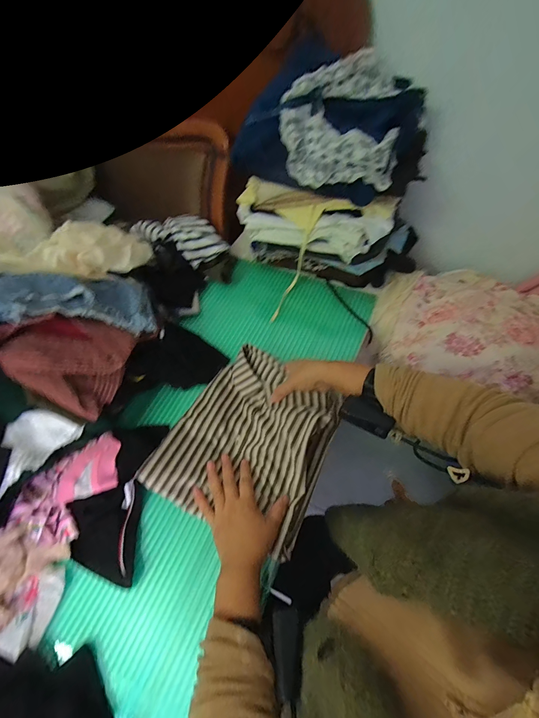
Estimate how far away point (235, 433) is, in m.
0.471
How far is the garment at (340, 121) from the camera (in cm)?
54.0
